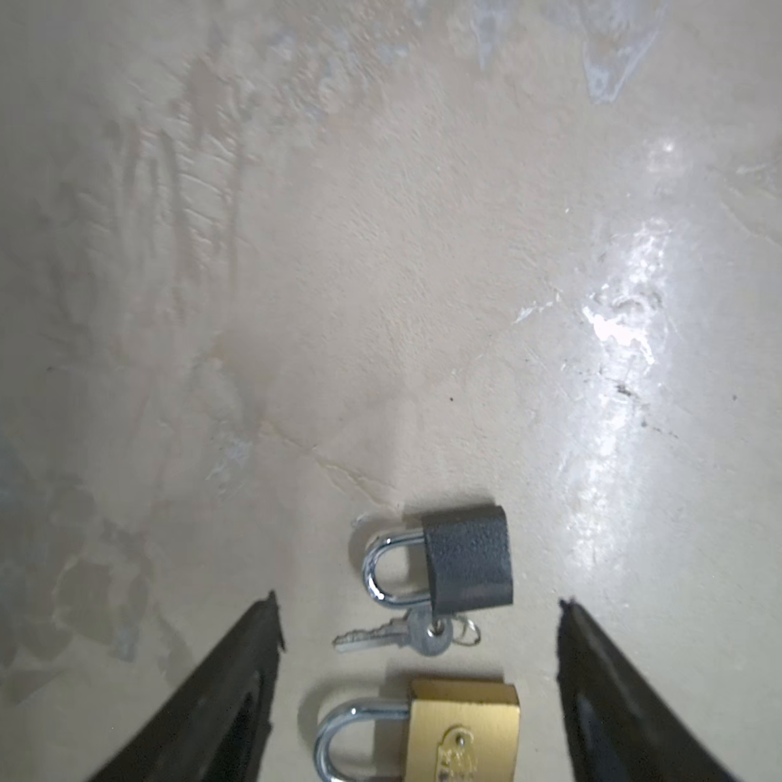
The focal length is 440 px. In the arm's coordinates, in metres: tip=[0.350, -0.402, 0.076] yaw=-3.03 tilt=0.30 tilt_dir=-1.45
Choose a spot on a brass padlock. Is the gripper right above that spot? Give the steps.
Brass padlock: at (462, 718)
Going straight down, the gripper lands at: (413, 503)
Offset right in the image ~ 0.017 m
Offset up in the image ~ -0.069 m
Image right, in the arm's axes = (cos(yaw), sin(yaw)) = (cos(-3.03), sin(-3.03)) = (-0.994, -0.111)
Image up, in the arm's axes = (-sin(yaw), cos(yaw)) = (0.111, -0.994)
Move = offset right * image right + offset up * image up = 0.017 * (-0.994, -0.111) + (-0.069) * (0.111, -0.994) = (-0.025, 0.067) m
New position = tip + move = (0.350, -0.402) + (-0.025, 0.067) = (0.325, -0.335) m
Length of the move = sqrt((-0.025)**2 + 0.067**2) = 0.072 m
Lined up (within 0.02 m)? 0.072 >= 0.02, so no
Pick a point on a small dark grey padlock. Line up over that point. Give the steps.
Small dark grey padlock: at (462, 539)
Going straight down, the gripper lands at: (413, 503)
Offset right in the image ~ 0.015 m
Offset up in the image ~ -0.008 m
Image right, in the arm's axes = (cos(yaw), sin(yaw)) = (cos(-3.03), sin(-3.03)) = (-0.994, -0.111)
Image up, in the arm's axes = (-sin(yaw), cos(yaw)) = (0.111, -0.994)
Move = offset right * image right + offset up * image up = 0.015 * (-0.994, -0.111) + (-0.008) * (0.111, -0.994) = (-0.016, 0.006) m
New position = tip + move = (0.350, -0.402) + (-0.016, 0.006) = (0.334, -0.396) m
Length of the move = sqrt((-0.016)**2 + 0.006**2) = 0.017 m
Lined up to begin with (within 0.02 m)? 0.017 < 0.02, so yes
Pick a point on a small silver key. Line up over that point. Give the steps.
Small silver key: at (418, 631)
Going straight down, the gripper lands at: (413, 503)
Offset right in the image ~ 0.002 m
Offset up in the image ~ -0.047 m
Image right, in the arm's axes = (cos(yaw), sin(yaw)) = (cos(-3.03), sin(-3.03)) = (-0.994, -0.111)
Image up, in the arm's axes = (-sin(yaw), cos(yaw)) = (0.111, -0.994)
Move = offset right * image right + offset up * image up = 0.002 * (-0.994, -0.111) + (-0.047) * (0.111, -0.994) = (-0.007, 0.046) m
New position = tip + move = (0.350, -0.402) + (-0.007, 0.046) = (0.343, -0.356) m
Length of the move = sqrt((-0.007)**2 + 0.046**2) = 0.047 m
Lined up to begin with (within 0.02 m)? 0.047 >= 0.02, so no
